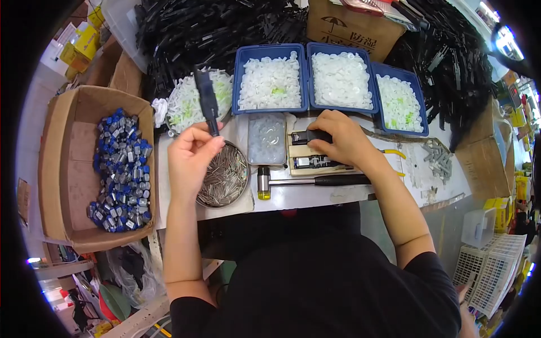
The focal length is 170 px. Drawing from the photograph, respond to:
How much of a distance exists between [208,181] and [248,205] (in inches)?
3.86

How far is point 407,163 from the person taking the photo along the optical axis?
33.6 cm

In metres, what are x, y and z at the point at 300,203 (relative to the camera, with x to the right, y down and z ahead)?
(0.035, 0.061, 0.331)

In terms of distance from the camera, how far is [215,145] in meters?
0.226

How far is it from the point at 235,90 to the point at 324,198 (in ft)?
0.901

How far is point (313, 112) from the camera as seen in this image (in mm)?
354

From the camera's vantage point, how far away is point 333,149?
27.5 cm

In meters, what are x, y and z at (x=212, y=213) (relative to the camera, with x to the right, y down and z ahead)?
(-0.145, 0.086, 0.329)

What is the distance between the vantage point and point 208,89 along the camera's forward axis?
19.3 centimetres

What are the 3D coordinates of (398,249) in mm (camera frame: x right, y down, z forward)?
(237, 159, 272)

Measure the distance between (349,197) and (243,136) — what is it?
25.1 cm

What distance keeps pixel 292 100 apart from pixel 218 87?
0.162 meters

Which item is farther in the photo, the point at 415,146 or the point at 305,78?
the point at 415,146

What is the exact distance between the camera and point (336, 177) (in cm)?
32.5

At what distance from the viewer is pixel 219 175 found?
0.337 m

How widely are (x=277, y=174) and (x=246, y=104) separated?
150 mm

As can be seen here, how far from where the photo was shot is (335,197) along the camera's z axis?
13.02 inches

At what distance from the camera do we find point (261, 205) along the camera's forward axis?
0.336 m

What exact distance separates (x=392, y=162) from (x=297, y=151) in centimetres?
22.4

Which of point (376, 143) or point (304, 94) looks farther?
point (376, 143)

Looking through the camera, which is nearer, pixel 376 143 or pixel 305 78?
pixel 305 78
